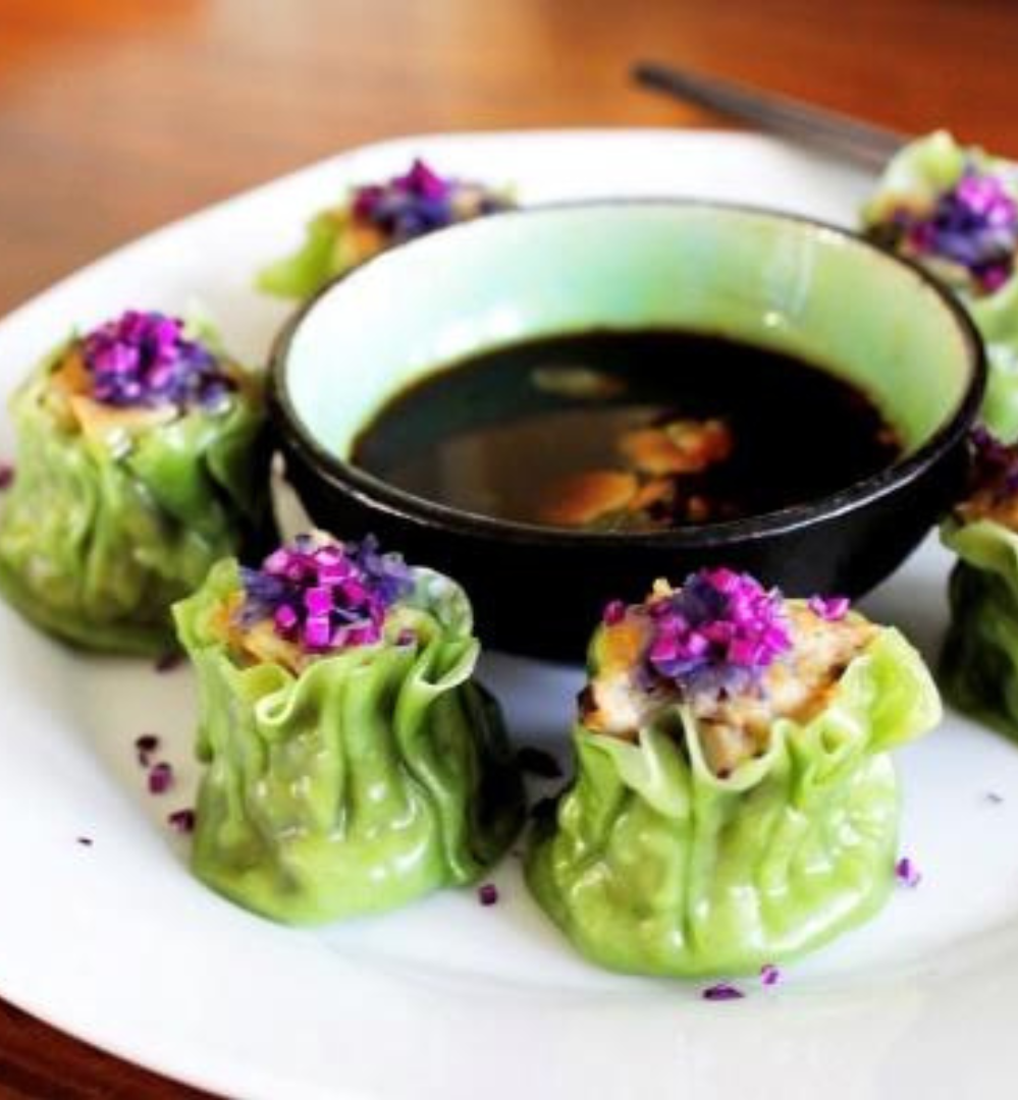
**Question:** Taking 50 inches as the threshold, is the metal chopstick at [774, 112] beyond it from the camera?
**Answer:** No

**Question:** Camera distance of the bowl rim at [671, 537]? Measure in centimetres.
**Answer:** About 37.5 centimetres

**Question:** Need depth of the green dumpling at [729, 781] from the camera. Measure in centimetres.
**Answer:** About 34.9 centimetres

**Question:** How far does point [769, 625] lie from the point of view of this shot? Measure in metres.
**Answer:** About 0.355 metres

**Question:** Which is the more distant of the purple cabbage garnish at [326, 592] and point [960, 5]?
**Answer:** Point [960, 5]

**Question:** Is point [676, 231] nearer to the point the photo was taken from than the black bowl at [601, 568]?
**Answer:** No

